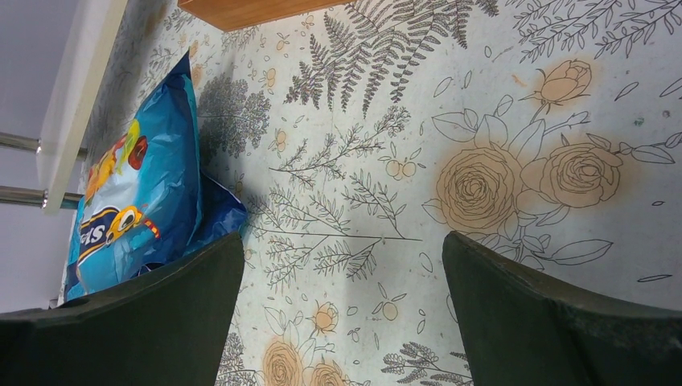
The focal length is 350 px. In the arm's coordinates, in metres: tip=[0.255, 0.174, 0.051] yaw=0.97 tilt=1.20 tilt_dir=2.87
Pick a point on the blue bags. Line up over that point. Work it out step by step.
Blue bags: at (137, 194)
Where the gripper would land: (401, 244)
Gap right in the picture ~ -0.185 m
Gap up in the picture ~ 0.044 m
Picture right, in the arm's axes = (cos(yaw), sin(yaw)) = (cos(0.97), sin(0.97)) = (0.565, 0.825)
Picture up, in the arm's axes = (-sin(yaw), cos(yaw)) = (-0.825, 0.565)
Move = gap right * picture right + gap up * picture up = -0.185 * (0.565, 0.825) + 0.044 * (-0.825, 0.565) = (-0.141, -0.128) m
Target = tip + move = (0.255, 0.174) + (-0.141, -0.128) = (0.114, 0.046) m
Length of the move = sqrt((-0.141)**2 + (-0.128)**2) = 0.190 m
Already lined up (within 0.02 m)? 0.190 >= 0.02, so no
